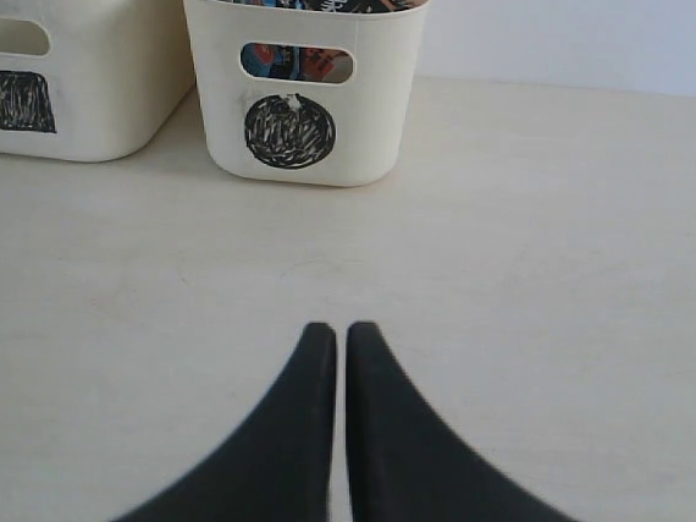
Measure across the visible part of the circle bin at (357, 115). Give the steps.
Physical size ≈ 15.6 cm
Edges: (194, 61), (415, 61)
Apparent size = 415 - 194 = 221 px
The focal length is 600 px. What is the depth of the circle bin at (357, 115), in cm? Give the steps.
Distance = focal length · physical size / apparent size = 600 · 15.6 / 221 = 42.4 cm
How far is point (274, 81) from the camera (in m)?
0.415
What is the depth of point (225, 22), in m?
0.392
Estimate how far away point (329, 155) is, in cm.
45.1
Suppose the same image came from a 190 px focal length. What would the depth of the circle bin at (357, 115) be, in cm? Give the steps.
Distance = focal length · physical size / apparent size = 190 · 15.6 / 221 = 13.4 cm
